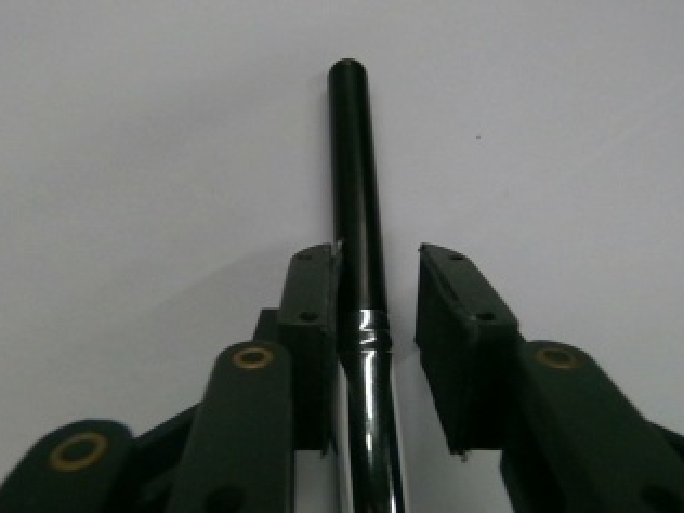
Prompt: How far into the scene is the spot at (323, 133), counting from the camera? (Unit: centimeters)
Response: 13.4

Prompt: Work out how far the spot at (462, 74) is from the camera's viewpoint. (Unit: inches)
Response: 5.8

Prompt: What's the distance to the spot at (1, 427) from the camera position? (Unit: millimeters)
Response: 97

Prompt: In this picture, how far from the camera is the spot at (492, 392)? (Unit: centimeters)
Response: 7.4

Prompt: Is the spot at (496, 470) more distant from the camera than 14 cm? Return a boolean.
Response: false

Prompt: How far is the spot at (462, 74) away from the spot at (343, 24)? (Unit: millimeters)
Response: 41

